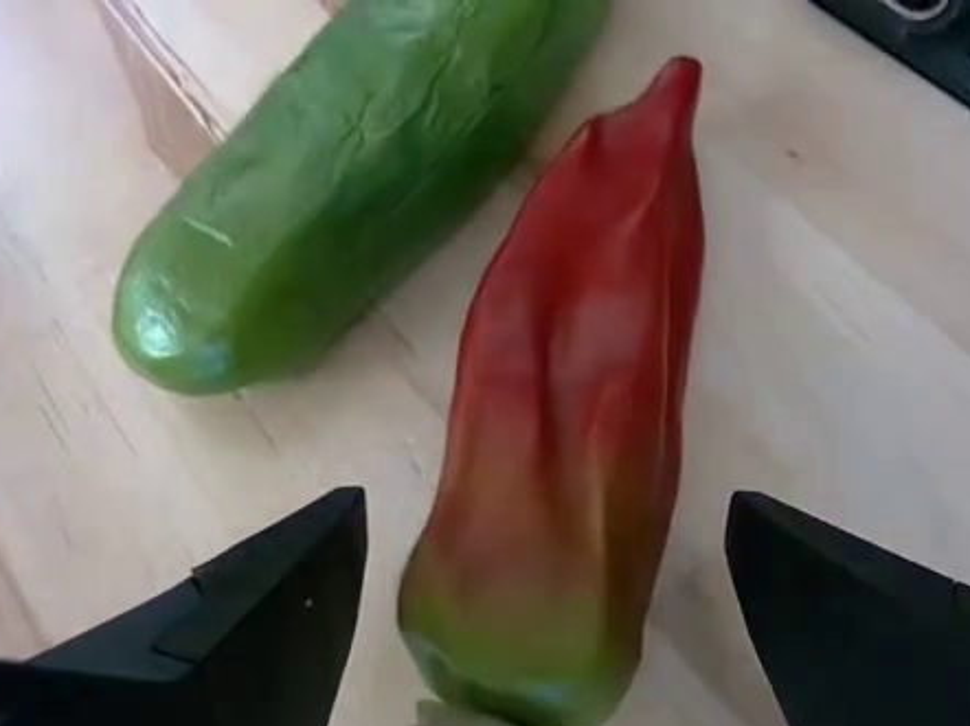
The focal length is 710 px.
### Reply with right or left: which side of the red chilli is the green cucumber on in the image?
Left.

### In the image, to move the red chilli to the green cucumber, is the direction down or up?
Up.

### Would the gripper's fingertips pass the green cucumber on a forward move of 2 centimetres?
No.

